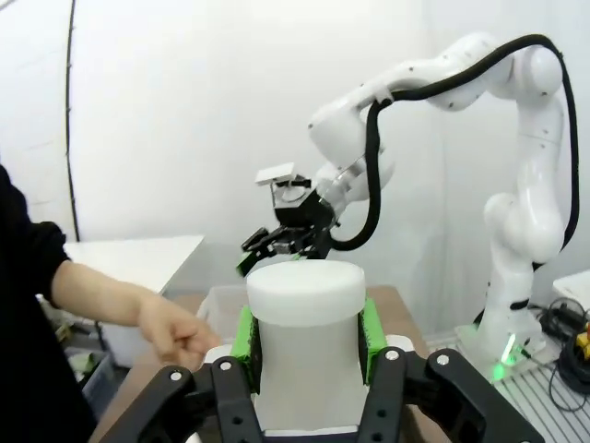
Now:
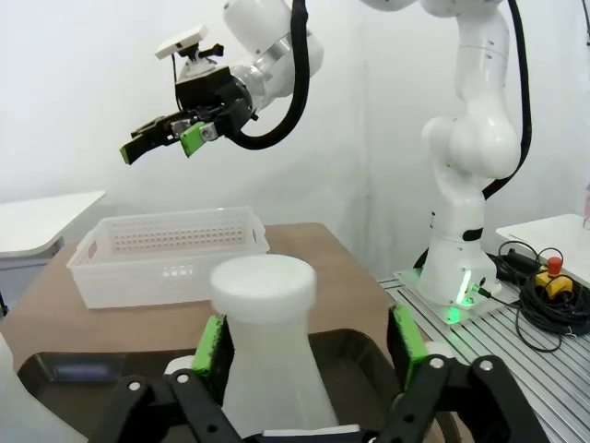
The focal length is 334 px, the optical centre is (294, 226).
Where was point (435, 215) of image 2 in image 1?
[490, 285]
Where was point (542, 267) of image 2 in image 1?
[586, 325]
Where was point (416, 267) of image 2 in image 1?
[473, 323]
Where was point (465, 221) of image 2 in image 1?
[512, 294]
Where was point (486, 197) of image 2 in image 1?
[535, 269]
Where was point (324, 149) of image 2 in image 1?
[401, 194]
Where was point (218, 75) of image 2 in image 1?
[306, 201]
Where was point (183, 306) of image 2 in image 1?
hidden
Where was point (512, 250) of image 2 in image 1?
[563, 305]
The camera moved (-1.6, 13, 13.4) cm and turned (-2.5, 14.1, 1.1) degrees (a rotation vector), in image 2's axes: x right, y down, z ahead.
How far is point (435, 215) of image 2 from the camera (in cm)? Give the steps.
Same point in image 1: (490, 285)
Lens distortion: too large to triangulate
Estimated depth ≈ 71.7 cm
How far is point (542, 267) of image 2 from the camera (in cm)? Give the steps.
Same point in image 1: (586, 325)
Lens distortion: too large to triangulate
Estimated depth ≈ 80.0 cm
